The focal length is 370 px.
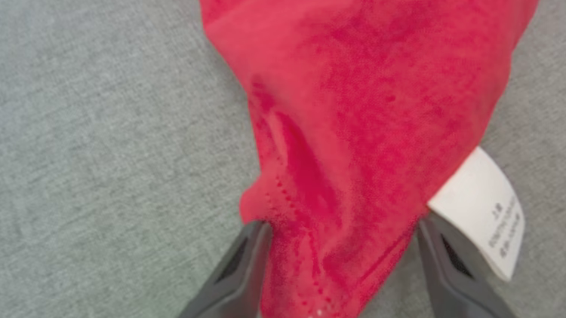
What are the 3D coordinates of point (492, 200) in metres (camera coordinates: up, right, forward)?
(-0.012, 0.060, 0.100)

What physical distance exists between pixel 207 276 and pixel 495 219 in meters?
0.08

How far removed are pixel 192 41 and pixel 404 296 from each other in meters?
0.12

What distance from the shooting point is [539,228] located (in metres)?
0.11

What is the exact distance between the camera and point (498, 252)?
0.306ft

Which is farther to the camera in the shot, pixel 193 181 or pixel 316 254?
pixel 193 181

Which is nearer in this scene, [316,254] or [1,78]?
[316,254]

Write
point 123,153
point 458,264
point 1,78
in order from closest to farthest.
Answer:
point 458,264 → point 123,153 → point 1,78

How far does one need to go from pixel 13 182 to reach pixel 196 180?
57mm

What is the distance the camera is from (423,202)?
0.10m

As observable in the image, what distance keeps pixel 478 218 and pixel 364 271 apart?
0.116 ft

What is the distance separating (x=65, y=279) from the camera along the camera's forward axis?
110 mm

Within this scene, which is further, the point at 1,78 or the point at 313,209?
the point at 1,78

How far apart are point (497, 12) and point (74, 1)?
0.526 ft

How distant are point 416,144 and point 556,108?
0.07 meters

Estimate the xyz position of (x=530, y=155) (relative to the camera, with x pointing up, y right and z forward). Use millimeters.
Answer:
(1, 84, 116)

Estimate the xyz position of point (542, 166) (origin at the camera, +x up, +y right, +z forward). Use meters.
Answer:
(-0.002, 0.088, 0.115)

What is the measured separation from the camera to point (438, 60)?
0.11 metres

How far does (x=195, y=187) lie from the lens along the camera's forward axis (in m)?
0.12

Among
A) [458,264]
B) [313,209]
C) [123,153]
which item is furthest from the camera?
[123,153]

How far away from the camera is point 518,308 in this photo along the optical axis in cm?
10.1

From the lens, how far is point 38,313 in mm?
107

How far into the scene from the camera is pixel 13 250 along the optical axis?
11.4 cm
